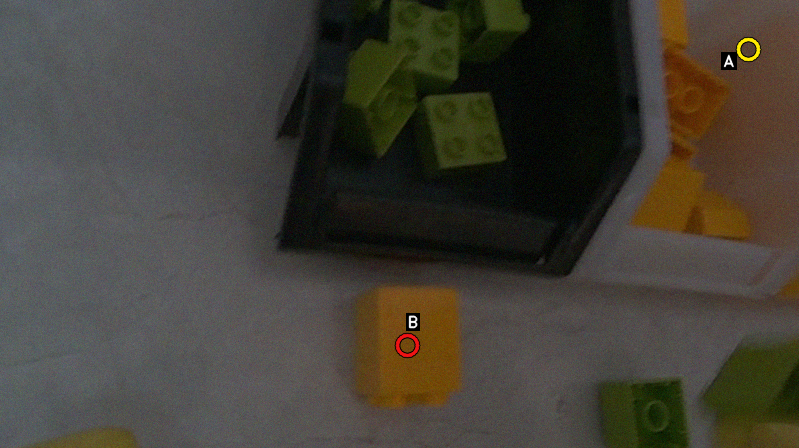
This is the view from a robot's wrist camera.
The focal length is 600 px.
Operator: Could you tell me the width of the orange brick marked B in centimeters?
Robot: It's about 4.1 cm across.
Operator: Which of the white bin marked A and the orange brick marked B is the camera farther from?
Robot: Probably the white bin.
